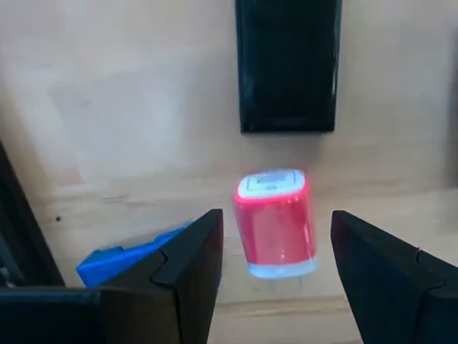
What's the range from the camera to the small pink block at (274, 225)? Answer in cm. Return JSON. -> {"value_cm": 11}
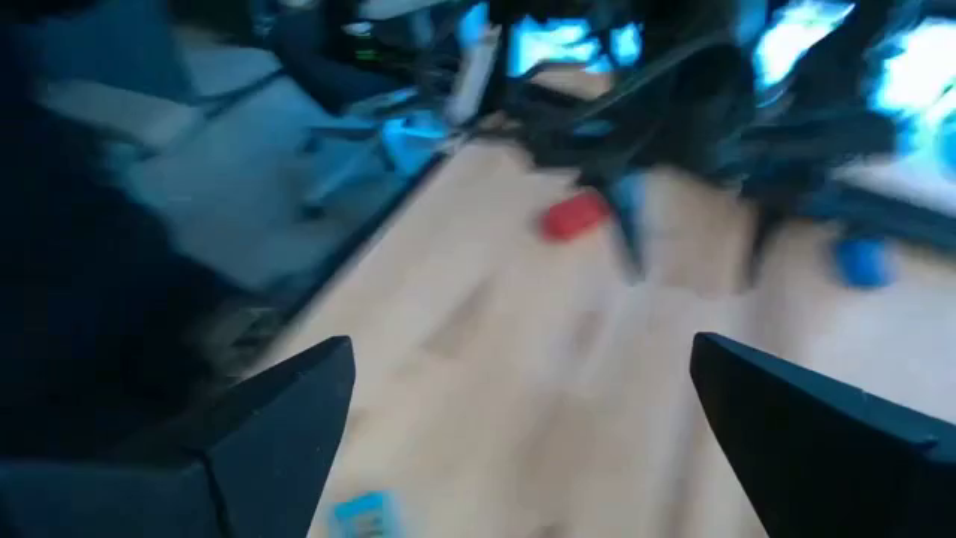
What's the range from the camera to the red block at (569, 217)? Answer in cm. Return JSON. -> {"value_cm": 49}
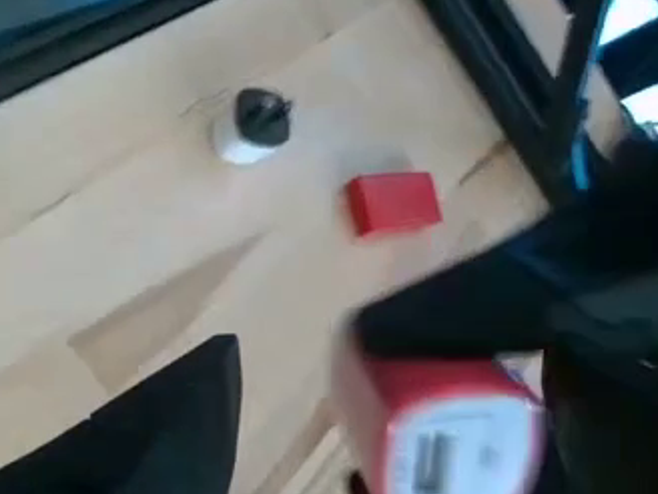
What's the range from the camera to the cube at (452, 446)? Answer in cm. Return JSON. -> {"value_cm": 11}
